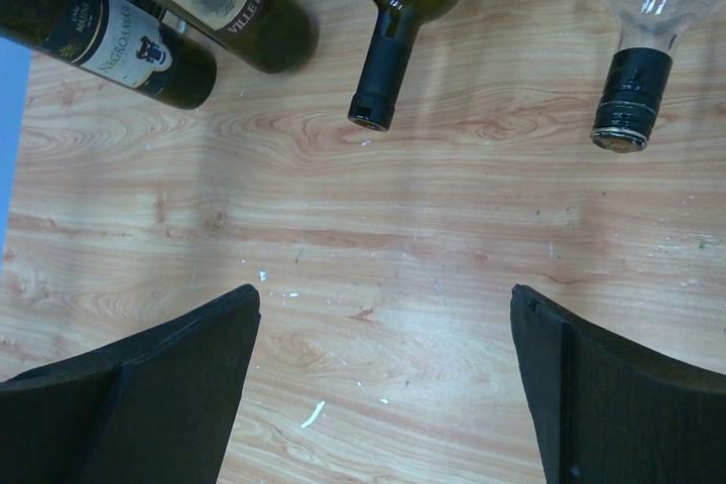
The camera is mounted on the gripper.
Depth-wise, along the approach, the wine bottle at pixel (397,35) lies in front of the fingers by 7.8 inches.
The side offset from the fingertips to the wine bottle at pixel (397,35) works out to 0.1 inches to the right.
To grasp the label at pixel (104,39), the jaws have to slide left.
Measured sideways from the fingers, the position of the dark bottle at pixel (264,29) is 4.2 inches to the left.
Counting only the direction the gripper points, the dark bottle at pixel (264,29) is ahead of the jaw tips by 11.0 inches.
